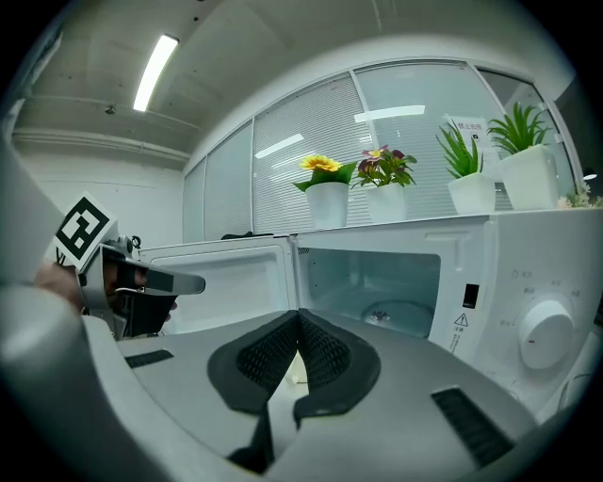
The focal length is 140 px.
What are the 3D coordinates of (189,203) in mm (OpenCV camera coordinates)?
(-1945, -621, 2106)

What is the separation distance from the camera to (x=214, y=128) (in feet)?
5.593

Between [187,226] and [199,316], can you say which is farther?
[187,226]

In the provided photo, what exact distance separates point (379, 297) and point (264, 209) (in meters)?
1.085

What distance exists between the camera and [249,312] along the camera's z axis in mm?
304

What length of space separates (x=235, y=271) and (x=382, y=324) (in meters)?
0.340

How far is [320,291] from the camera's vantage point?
401 millimetres

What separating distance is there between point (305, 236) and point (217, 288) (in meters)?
0.226

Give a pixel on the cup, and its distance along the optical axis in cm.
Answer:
(297, 370), 20.8 cm

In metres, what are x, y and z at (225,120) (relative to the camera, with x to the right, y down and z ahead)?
(-1.079, -1.728, 1.561)

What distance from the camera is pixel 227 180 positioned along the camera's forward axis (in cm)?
149.2

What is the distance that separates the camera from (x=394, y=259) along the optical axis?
0.384 metres

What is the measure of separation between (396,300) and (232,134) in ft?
7.237

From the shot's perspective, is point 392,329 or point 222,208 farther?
point 222,208

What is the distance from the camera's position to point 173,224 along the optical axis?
220.2 centimetres

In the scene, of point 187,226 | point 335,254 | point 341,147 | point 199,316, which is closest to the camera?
point 199,316

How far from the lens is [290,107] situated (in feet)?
3.460

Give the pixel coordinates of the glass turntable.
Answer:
(400, 315)

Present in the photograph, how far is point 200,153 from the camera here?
1.900 metres
